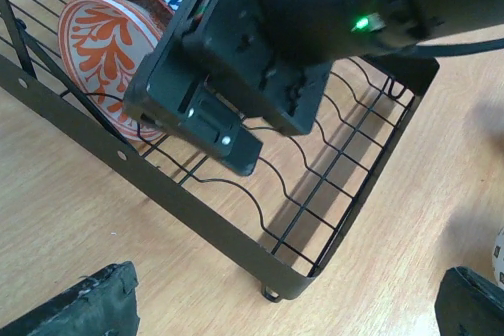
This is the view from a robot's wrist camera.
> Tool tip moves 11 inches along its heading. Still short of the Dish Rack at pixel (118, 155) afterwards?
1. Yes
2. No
2
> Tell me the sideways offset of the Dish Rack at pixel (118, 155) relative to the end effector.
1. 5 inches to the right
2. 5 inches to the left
2
